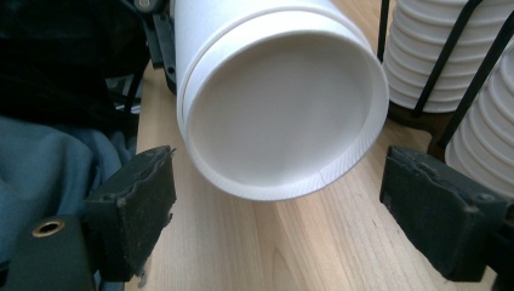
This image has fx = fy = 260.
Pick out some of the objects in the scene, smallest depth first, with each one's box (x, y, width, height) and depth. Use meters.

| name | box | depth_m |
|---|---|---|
| white paper cup | [175, 0, 213, 200] | 0.093 |
| blue-gray cloth | [0, 115, 136, 147] | 0.225 |
| black wire cup holder | [377, 0, 137, 161] | 0.232 |

